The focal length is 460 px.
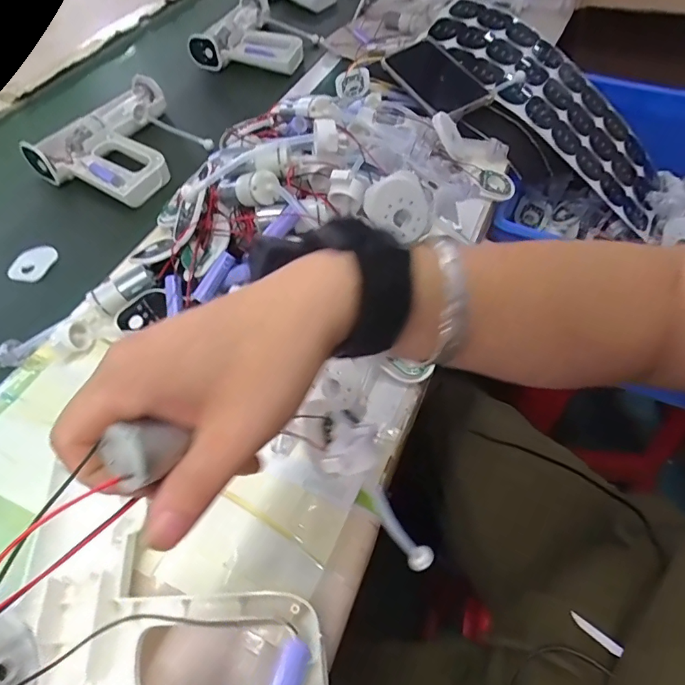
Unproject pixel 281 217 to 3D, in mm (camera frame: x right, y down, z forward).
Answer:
(-48, -99, 366)

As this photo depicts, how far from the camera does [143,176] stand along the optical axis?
1.900 feet

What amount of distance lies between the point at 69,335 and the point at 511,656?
1.443 ft

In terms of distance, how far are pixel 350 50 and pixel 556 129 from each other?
1.130 feet

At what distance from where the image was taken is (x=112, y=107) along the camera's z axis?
663mm

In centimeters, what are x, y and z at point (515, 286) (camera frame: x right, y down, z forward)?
(9.2, -3.0, 24.6)

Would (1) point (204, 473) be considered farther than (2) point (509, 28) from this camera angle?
No

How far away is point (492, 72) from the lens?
61.3cm

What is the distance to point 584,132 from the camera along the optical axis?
0.64 metres

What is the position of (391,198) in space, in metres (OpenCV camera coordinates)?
(0.040, -0.116, 0.375)

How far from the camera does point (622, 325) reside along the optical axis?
0.23m

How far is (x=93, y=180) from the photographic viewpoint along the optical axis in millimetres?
583

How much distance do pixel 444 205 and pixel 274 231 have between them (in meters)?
0.17

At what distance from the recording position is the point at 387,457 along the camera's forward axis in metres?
0.36

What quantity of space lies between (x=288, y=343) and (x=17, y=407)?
13.68 inches

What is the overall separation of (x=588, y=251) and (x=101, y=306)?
1.311 feet

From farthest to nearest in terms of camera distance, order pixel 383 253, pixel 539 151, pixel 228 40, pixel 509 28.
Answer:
pixel 228 40 > pixel 509 28 > pixel 539 151 > pixel 383 253

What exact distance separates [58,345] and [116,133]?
366 mm

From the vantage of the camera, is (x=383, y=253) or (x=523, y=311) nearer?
(x=383, y=253)

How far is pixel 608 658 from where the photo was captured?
0.953 feet

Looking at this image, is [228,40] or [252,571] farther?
[228,40]

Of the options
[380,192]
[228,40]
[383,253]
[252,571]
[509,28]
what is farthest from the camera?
[228,40]

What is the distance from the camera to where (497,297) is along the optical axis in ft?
0.81
